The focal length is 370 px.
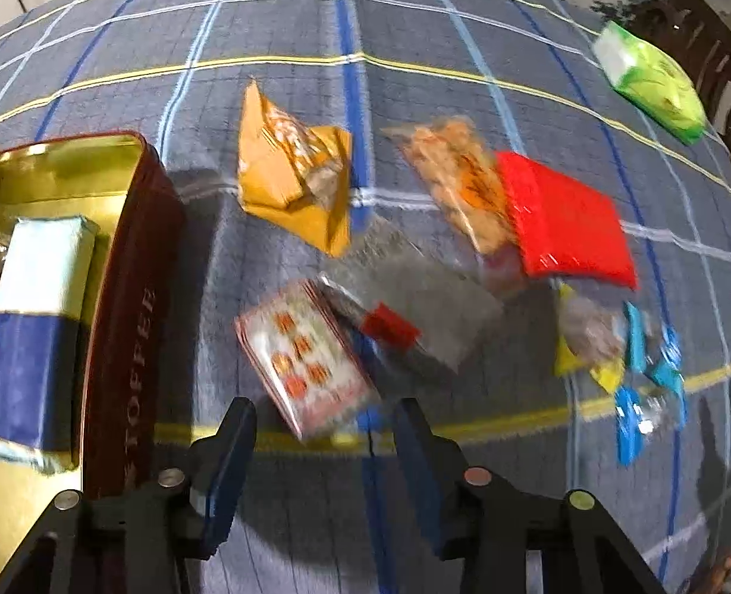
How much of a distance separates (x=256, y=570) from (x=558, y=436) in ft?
0.486

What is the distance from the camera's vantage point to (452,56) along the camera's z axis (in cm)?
22.7

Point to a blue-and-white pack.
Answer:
[31, 325]

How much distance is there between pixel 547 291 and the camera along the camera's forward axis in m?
0.174

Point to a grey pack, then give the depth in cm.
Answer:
[419,308], 13.0 cm

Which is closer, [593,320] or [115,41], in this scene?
[593,320]

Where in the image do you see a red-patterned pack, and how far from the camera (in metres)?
(311, 367), 0.120 metres

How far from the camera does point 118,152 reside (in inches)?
4.60

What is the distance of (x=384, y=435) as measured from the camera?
5.45 inches

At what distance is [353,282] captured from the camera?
12.9cm

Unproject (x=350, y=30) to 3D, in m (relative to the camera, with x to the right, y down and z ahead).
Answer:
(-0.005, -0.196, 0.219)

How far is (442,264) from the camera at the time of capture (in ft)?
0.450

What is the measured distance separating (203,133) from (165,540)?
187mm

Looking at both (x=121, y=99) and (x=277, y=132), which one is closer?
(x=277, y=132)

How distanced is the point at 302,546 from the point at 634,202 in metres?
0.300

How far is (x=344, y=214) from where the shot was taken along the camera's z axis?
0.165 m

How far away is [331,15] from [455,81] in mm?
113

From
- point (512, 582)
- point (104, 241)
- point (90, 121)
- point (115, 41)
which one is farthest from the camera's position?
point (115, 41)

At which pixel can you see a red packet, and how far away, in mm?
[567,224], 159 mm

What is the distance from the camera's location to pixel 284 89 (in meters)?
0.189

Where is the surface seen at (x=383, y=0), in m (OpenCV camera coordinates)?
(0.024, -0.261, 0.246)

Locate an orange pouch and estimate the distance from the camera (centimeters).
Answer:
(294, 171), 13.4 centimeters
